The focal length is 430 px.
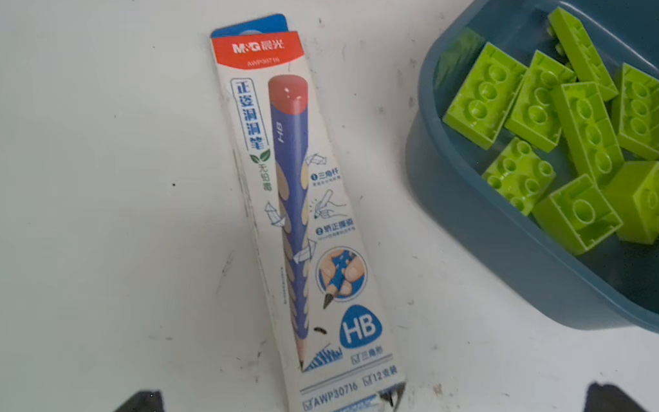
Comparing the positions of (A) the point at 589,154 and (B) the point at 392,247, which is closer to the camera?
(B) the point at 392,247

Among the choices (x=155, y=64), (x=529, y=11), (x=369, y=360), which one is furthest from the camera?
(x=529, y=11)

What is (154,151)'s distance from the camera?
0.728 feet

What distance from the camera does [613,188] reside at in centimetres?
22.8

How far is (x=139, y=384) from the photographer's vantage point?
18.6cm

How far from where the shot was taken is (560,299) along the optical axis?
18.5 centimetres

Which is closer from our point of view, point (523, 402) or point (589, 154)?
point (523, 402)

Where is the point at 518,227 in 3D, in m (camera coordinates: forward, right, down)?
(0.161, 0.073, 0.008)

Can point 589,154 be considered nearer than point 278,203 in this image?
No

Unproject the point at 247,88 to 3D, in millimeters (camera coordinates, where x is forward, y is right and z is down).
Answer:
(226, -41, -57)

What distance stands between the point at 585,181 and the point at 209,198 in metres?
0.199

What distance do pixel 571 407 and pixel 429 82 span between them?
160 millimetres

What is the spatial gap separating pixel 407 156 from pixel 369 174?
23mm

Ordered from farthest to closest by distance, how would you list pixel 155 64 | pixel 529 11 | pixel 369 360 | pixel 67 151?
1. pixel 529 11
2. pixel 155 64
3. pixel 67 151
4. pixel 369 360

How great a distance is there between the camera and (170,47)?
0.246 metres

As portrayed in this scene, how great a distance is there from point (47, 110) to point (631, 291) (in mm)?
305

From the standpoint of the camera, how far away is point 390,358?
0.614 ft

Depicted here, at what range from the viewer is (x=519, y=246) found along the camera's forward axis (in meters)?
0.176

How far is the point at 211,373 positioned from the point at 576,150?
22.0cm

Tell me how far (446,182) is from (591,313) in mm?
82

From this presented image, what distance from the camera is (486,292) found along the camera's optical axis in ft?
0.719

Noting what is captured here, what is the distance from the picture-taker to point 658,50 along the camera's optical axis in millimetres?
287

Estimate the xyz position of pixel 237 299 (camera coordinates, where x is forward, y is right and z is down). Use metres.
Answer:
(0.202, -0.039, 0.038)
